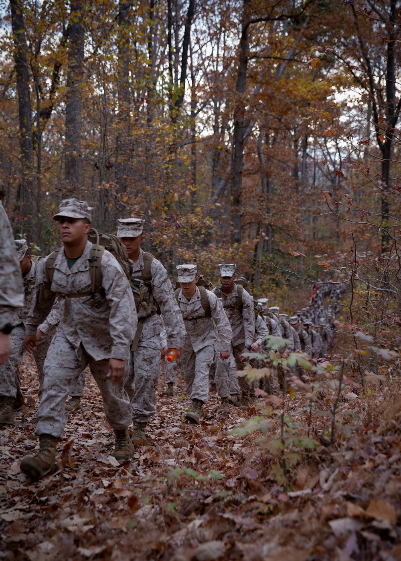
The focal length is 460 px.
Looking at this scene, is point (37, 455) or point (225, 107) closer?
point (37, 455)

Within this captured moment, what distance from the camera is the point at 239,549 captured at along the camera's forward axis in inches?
104

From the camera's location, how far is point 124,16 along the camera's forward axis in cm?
1636

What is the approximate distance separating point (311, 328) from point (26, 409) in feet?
50.1

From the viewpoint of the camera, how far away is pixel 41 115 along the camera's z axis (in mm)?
16344

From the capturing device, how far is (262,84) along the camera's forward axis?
17.8 metres

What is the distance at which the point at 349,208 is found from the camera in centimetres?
677

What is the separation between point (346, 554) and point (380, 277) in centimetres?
677

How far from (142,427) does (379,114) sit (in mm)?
15405

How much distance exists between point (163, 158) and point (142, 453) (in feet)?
36.4

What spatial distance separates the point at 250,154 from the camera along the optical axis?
2906 centimetres

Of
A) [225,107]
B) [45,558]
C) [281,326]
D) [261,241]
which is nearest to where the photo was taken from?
[45,558]

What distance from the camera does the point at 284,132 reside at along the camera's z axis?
2081 centimetres

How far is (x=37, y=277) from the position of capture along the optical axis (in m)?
4.73

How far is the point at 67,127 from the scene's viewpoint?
44.5 feet

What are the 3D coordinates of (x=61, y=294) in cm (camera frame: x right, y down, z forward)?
(-142, 15, 465)

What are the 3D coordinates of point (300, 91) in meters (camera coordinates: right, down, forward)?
(3.86, -7.24, 17.53)

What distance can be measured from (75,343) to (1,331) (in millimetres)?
1379

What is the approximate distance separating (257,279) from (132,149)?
12.2 meters

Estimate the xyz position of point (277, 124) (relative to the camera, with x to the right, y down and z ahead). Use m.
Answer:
(4.44, -8.96, 26.27)

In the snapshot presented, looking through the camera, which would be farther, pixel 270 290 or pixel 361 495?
pixel 270 290

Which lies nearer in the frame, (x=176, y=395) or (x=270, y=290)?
(x=176, y=395)

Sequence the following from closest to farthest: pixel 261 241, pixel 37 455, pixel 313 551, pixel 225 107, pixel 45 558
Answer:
pixel 313 551 < pixel 45 558 < pixel 37 455 < pixel 225 107 < pixel 261 241
